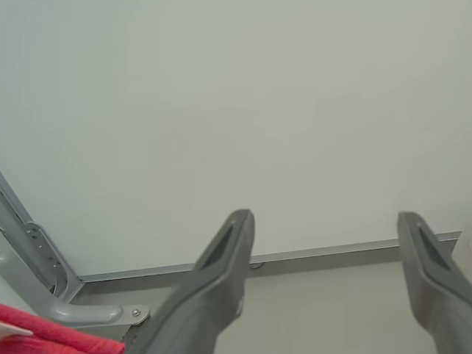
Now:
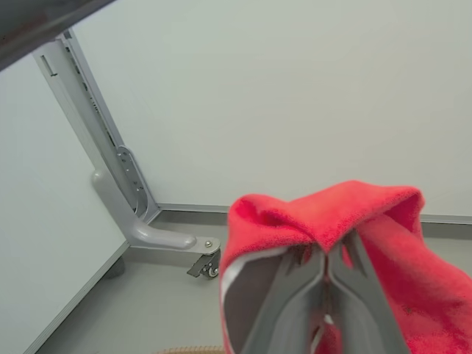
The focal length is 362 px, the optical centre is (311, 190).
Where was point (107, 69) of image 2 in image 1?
[3, 144]
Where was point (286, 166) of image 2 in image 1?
[210, 218]
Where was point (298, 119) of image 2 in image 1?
[212, 170]
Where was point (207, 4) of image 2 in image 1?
[100, 69]
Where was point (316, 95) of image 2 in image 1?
[226, 144]
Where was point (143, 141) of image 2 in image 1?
[54, 213]
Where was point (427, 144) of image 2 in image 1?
[342, 177]
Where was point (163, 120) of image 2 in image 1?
[72, 189]
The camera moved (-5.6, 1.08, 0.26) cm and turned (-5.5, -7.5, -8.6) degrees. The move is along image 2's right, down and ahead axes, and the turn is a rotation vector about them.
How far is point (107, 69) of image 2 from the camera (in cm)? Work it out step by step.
Match in image 1: (3, 144)
Lens distortion: too large to triangulate
Depth by eye ≈ 69.7 cm
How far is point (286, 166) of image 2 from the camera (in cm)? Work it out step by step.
Match in image 1: (210, 218)
Lens distortion: small
Corrected for the turn = (210, 218) rotated by (5.5, 7.5, 8.6) degrees = (259, 172)
Parallax in x = 259 - 286 = -27 px
Pixels from centre = 259 - 311 = -52 px
Depth = (focal length × move right - pixels from centre × move ahead) / parallax = (362 × (-5.6) - (-52) × 0.26) / (-27) = (-2027.2 - (-13.52)) / (-27) = -2013.68 / (-27) = 74.6 cm
